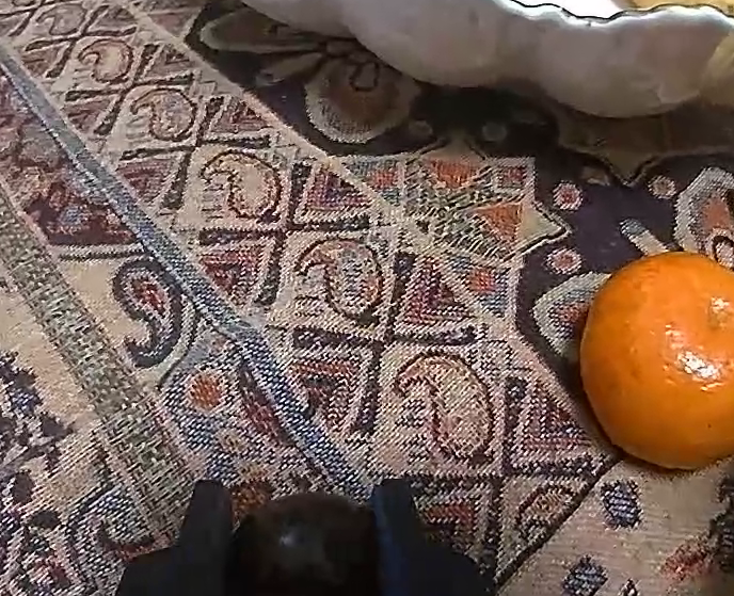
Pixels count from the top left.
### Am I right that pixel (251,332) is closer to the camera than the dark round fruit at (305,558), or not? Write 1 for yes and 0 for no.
0

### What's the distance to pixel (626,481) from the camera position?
13.2 cm

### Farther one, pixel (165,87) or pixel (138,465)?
Pixel (165,87)

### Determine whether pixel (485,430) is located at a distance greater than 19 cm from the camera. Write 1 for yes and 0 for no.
0

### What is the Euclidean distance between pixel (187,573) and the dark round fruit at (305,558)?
2.2 cm

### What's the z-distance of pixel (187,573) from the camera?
8.7 cm

